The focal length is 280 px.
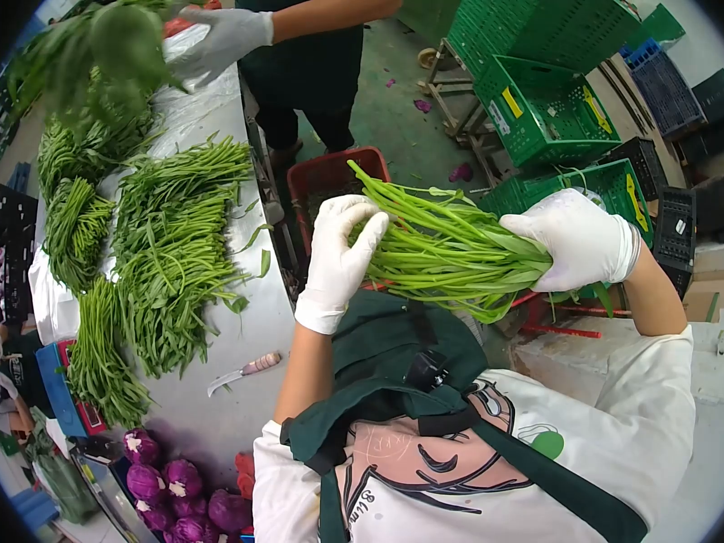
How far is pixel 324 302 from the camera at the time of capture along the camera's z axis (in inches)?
10.65

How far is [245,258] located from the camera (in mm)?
545

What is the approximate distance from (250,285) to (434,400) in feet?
1.482

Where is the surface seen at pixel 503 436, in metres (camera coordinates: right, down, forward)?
(0.121, 0.142, 0.185)

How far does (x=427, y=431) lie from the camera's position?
220mm

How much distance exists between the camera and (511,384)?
0.891 feet

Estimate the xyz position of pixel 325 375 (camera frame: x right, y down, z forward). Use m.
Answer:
(-0.041, 0.117, 0.298)

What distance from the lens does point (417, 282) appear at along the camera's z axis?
28.0 cm

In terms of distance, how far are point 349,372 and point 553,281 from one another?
0.357 m

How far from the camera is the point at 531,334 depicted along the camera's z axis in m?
1.300

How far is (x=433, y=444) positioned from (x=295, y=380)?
170 millimetres

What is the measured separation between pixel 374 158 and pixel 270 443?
1.109 meters

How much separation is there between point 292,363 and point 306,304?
3.03 inches

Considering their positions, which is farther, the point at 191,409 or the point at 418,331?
the point at 191,409

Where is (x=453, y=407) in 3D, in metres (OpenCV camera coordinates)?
(0.076, 0.114, 0.205)

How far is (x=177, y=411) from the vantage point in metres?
0.526

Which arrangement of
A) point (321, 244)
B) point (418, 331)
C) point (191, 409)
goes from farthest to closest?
point (191, 409) > point (418, 331) > point (321, 244)

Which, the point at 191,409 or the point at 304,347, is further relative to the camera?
the point at 191,409

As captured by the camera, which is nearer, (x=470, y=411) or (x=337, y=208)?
(x=470, y=411)

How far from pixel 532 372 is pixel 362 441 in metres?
1.354

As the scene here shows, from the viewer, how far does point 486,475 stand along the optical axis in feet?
0.527

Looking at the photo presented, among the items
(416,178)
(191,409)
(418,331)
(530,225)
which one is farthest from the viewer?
(416,178)

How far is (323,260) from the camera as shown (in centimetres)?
26.9
